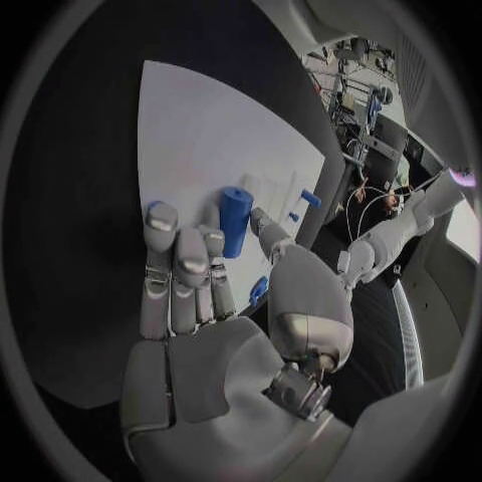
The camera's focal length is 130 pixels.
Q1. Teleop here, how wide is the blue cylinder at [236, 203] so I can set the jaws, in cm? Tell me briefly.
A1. The blue cylinder at [236, 203] measures 2.8cm across.

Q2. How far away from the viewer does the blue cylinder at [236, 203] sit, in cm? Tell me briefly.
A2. The distance between the lens and the blue cylinder at [236, 203] is 12.8cm.

